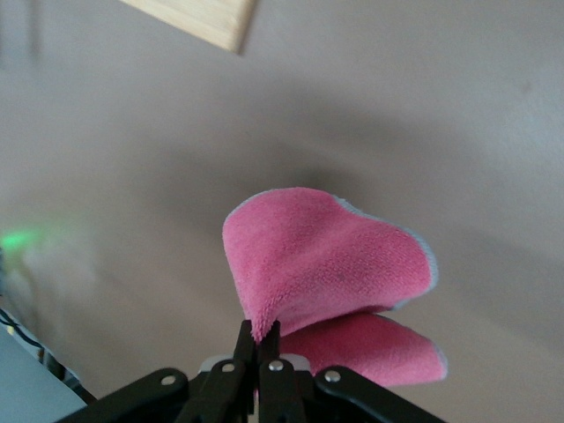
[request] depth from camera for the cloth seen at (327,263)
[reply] 6.5 inches
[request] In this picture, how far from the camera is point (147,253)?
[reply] 24.2 inches
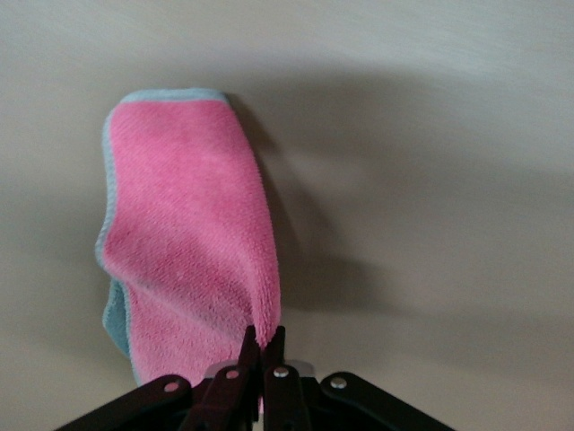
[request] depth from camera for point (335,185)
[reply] 6.5 inches
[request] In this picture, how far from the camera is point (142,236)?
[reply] 6.8 inches
